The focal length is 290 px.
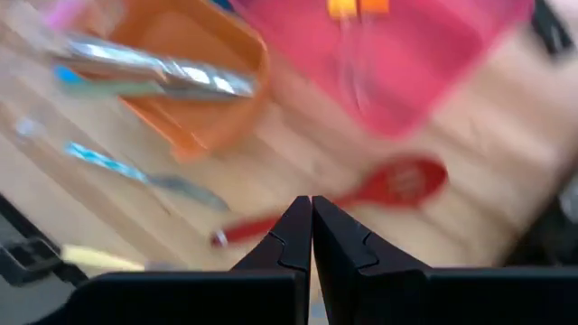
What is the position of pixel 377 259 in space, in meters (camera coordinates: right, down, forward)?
(0.019, 0.021, 0.062)

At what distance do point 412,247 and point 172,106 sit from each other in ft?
1.074

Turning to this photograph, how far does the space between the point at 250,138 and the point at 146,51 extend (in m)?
0.179

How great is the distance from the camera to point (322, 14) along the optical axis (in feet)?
1.156

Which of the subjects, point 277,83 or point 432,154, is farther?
point 277,83

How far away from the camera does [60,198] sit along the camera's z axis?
0.390 m

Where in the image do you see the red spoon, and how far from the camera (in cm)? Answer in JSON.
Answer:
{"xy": [362, 200], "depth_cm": 31.7}

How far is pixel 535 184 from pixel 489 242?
0.076m

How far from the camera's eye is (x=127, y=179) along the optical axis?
37.6cm

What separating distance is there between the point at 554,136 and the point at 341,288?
0.354 m

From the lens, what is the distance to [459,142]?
31.7 cm

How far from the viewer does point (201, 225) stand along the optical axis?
0.355m

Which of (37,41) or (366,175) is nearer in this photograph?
(366,175)

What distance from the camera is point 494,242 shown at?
303 mm

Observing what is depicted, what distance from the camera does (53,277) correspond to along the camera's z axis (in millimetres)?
356

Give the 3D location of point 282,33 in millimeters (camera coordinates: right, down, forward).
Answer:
(-6, -154, 359)

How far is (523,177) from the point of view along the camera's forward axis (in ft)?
0.996

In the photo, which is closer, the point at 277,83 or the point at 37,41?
the point at 277,83
